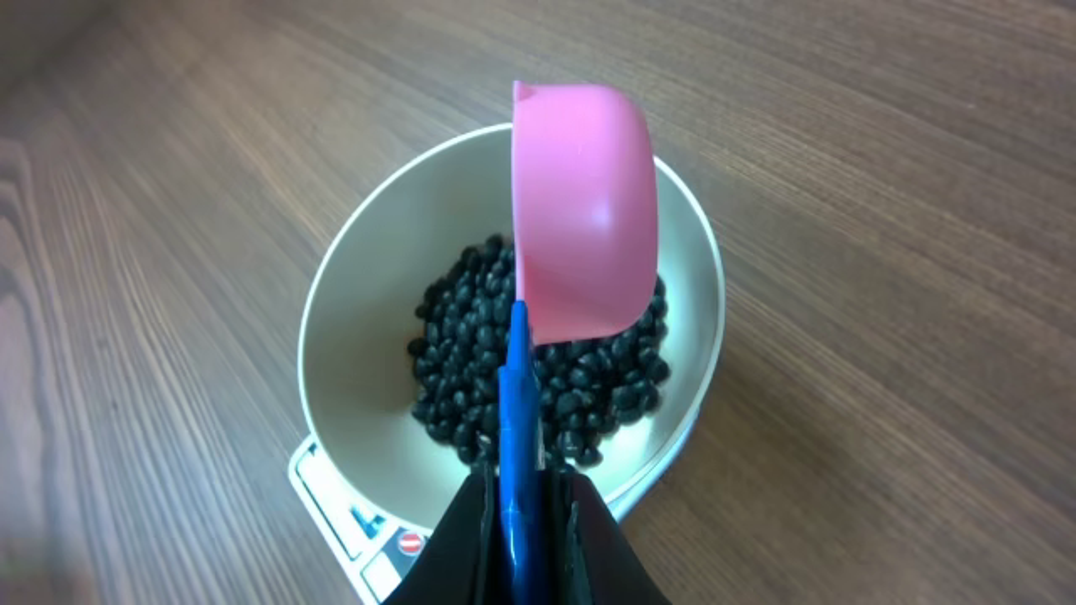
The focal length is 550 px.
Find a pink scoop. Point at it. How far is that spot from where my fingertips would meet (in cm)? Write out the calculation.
Where the fingertips would meet: at (531, 501), depth ≈ 9.5 cm
Pink scoop: at (584, 182), depth ≈ 12.5 cm
Ahead = object depth − fingertip depth = 12.5 − 9.5 = 3.0 cm
Right of the fingertips ≈ 1.2 cm
Down from the fingertips ≈ -6.2 cm
Total distance = √(ahead² + right² + down²) = √(3.0² + 1.2² + (-6.2)²) = 7.0 cm
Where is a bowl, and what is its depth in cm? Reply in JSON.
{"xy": [439, 207], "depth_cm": 26.1}
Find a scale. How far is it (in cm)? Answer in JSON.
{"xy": [375, 547], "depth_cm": 26.8}
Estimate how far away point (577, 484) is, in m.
0.085
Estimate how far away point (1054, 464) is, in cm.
21.4
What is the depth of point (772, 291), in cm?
27.6
